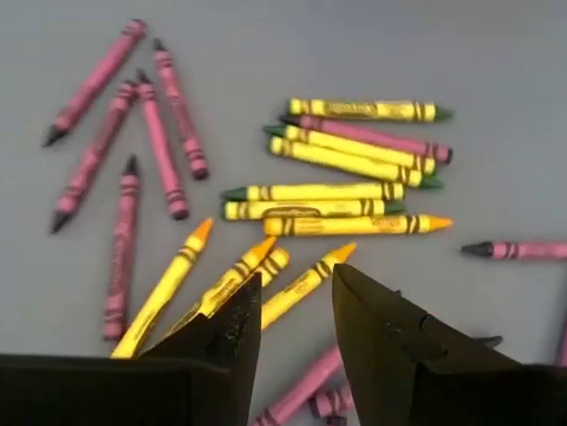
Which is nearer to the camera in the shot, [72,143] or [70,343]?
[70,343]

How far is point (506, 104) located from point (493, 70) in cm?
2.3

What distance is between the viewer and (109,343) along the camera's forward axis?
0.17 meters

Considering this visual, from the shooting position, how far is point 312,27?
0.755 ft

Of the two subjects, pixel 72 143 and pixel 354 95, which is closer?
pixel 72 143

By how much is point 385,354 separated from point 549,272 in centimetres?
16.7

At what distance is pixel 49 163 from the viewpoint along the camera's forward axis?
0.625ft

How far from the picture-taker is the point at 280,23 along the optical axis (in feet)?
0.75

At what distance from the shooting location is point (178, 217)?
0.606 ft

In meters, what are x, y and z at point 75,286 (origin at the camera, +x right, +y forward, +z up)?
(-0.099, 0.173, -0.035)

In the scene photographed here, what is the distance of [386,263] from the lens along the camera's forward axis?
0.621ft

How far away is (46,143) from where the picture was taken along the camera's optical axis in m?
0.19

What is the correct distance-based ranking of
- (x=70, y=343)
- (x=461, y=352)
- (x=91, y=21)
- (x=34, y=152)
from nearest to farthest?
(x=461, y=352) → (x=70, y=343) → (x=34, y=152) → (x=91, y=21)

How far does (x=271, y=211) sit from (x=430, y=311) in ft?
0.29

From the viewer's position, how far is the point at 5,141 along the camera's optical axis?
19.2cm

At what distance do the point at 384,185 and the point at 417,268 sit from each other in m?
0.04

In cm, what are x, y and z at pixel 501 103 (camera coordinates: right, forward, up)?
(12.1, 22.3, 6.1)

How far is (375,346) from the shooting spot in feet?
0.24

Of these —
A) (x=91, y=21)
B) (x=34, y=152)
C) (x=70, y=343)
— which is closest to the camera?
(x=70, y=343)

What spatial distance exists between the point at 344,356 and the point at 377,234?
0.356ft

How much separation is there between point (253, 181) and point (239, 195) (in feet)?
0.04

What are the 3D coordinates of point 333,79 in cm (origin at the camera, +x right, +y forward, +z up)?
(2.8, 22.0, 7.5)

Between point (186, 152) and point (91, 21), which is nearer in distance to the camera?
point (186, 152)
